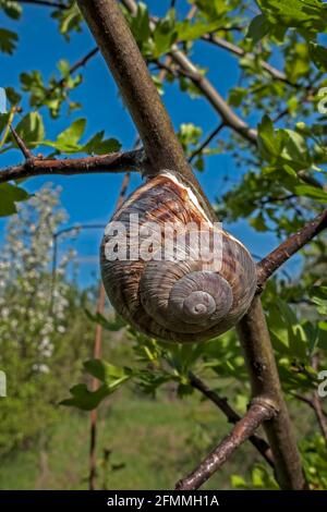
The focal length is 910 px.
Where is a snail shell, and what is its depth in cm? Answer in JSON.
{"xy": [181, 276], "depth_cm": 21.3}
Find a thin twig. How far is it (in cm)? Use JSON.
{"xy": [228, 446], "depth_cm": 20.5}
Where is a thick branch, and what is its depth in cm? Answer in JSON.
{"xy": [273, 390], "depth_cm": 22.6}
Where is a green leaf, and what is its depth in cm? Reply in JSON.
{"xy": [104, 390], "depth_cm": 27.2}
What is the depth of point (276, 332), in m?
0.251
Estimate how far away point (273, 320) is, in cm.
25.1
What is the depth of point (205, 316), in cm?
20.8
